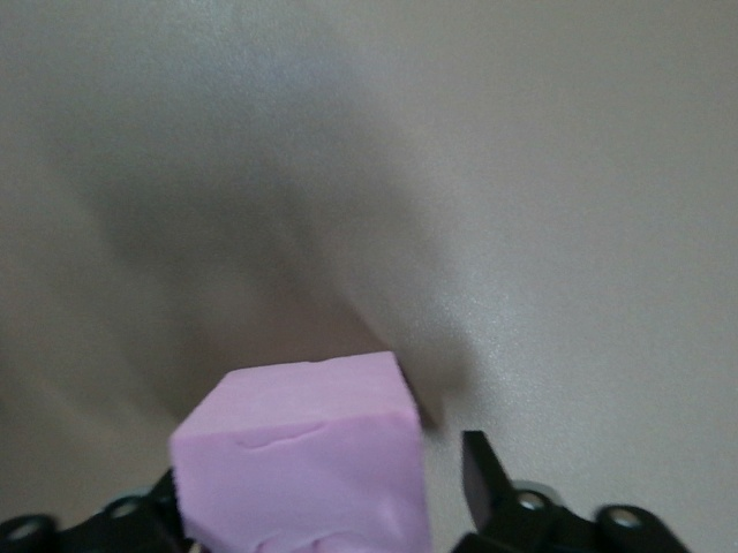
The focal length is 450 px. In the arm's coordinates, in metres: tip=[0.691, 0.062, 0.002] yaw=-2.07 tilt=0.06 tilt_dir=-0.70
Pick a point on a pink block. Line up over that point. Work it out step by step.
Pink block: pixel (307, 461)
Spot straight below the gripper: (342, 440)
Offset right in the picture ≈ -0.005 m
Offset up in the picture ≈ 0.021 m, after correcting for the viewing angle (in raw pixels, the point is below the landing spot)
Picture right, in the arm's axes = (cos(yaw), sin(yaw)) = (cos(-2.07), sin(-2.07)) = (-0.479, -0.878)
Picture up, in the arm's axes = (-sin(yaw), cos(yaw)) = (0.878, -0.479)
Move = offset right * picture right + offset up * picture up = -0.005 * (-0.479, -0.878) + 0.021 * (0.878, -0.479) = (0.021, -0.006) m
New position = tip + move = (0.691, 0.062) + (0.021, -0.006) = (0.712, 0.056) m
Length of the move = sqrt(0.021^2 + (-0.006)^2) = 0.022 m
Lined up before moving (within 0.02 m)? 0.022 >= 0.02, so no
